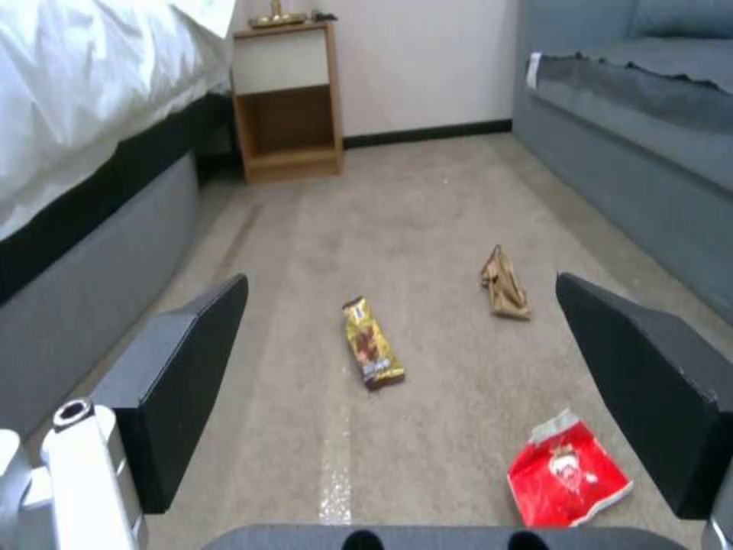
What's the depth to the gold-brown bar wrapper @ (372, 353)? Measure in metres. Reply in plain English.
Roughly 0.693 metres.
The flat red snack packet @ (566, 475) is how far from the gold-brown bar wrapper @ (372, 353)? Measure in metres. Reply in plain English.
Looks like 0.344 metres.
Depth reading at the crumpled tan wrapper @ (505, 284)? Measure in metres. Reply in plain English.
Estimated at 0.788 metres.
